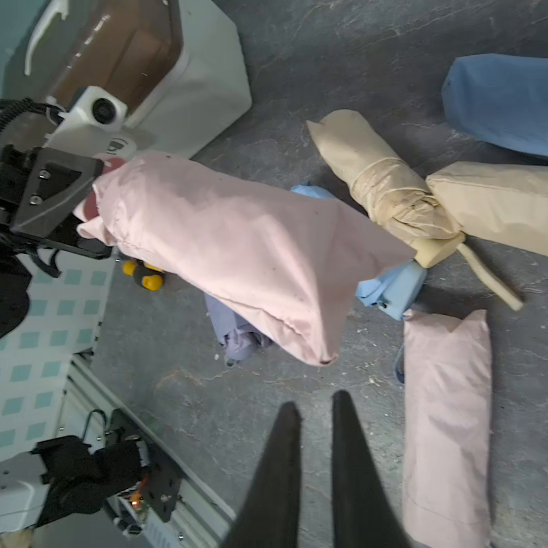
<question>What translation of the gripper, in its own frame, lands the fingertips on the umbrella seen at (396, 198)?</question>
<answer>Right: 7.9 cm; down: 2.6 cm; forward: 23.6 cm</answer>
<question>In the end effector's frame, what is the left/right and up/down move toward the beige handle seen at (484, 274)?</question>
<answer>Right: 15.4 cm; down: 7.7 cm</answer>
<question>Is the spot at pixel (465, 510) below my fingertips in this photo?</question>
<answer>Yes</answer>
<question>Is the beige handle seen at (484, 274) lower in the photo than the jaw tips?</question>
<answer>No</answer>
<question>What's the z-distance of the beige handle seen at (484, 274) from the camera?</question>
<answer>30.2 cm</answer>
